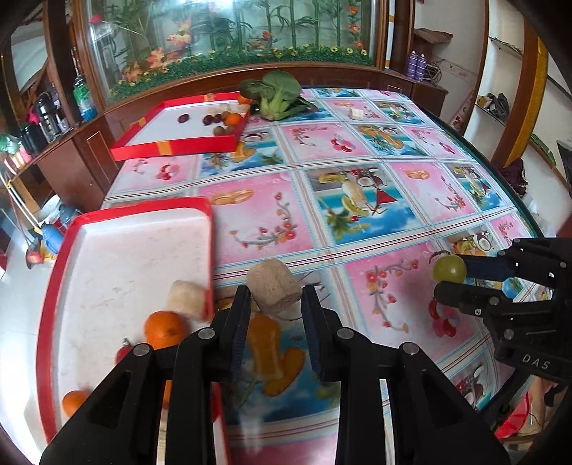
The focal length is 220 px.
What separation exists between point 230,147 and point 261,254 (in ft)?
0.66

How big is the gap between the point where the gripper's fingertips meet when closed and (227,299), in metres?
0.08

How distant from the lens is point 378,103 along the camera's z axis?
484mm

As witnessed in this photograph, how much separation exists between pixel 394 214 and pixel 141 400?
0.28 metres

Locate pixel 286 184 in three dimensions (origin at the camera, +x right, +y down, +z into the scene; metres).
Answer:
(0.014, -0.064, 0.278)

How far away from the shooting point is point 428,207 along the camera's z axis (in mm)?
249

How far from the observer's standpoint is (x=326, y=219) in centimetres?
24.1

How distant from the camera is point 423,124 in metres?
0.43

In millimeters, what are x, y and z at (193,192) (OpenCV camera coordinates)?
(-110, -56, 279)

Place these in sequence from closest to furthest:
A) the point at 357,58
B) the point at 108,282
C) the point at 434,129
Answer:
the point at 108,282
the point at 434,129
the point at 357,58

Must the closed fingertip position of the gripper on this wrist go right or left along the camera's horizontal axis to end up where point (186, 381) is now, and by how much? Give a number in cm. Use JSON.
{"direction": "left", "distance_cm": 2.7}

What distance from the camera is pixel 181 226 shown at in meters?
0.23

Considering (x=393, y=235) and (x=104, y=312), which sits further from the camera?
(x=393, y=235)

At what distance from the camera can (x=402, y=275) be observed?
0.633 feet

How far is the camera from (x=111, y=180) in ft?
3.77

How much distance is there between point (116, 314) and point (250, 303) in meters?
0.16

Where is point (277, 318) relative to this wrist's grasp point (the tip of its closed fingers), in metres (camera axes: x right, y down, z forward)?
(0.002, 0.036, 0.047)

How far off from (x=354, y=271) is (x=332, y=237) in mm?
45

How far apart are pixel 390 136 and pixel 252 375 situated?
459 millimetres

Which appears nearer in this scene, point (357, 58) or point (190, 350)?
point (190, 350)

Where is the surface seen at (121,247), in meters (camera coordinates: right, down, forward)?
(-0.181, 0.015, 0.213)

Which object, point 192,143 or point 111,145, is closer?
point 192,143

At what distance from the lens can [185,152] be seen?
13.14 inches

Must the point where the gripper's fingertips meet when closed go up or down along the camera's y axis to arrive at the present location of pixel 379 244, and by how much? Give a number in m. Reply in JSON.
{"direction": "up", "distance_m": 0.024}

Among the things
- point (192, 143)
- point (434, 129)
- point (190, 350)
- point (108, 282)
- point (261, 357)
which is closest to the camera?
point (190, 350)

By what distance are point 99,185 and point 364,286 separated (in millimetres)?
1573

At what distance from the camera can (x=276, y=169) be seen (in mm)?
298
